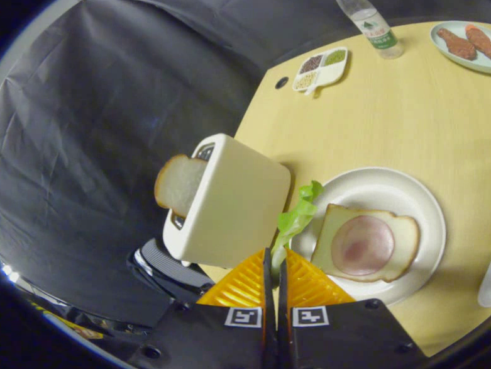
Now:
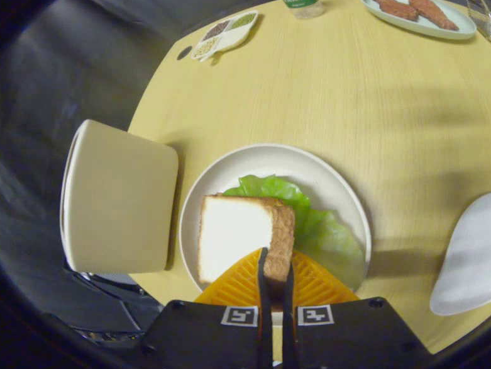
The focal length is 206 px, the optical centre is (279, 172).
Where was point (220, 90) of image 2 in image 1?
[327, 121]
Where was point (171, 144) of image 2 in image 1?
[284, 164]
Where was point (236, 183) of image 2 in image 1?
[346, 197]
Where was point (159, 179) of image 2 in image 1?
[275, 191]
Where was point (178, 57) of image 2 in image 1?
[276, 86]
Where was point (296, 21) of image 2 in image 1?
[382, 61]
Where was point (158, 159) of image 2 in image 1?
[276, 175]
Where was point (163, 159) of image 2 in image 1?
[279, 175]
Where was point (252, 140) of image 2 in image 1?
[358, 164]
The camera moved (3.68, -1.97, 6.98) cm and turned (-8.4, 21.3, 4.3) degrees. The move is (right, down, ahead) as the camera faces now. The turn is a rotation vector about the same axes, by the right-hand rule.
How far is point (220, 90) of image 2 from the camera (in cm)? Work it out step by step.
Match in image 1: (327, 121)
Lens distortion: too large to triangulate
Estimated depth ≈ 31.3 cm
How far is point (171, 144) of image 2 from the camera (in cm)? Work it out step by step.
Match in image 1: (284, 164)
Lens distortion: too large to triangulate
Estimated depth ≈ 33.8 cm
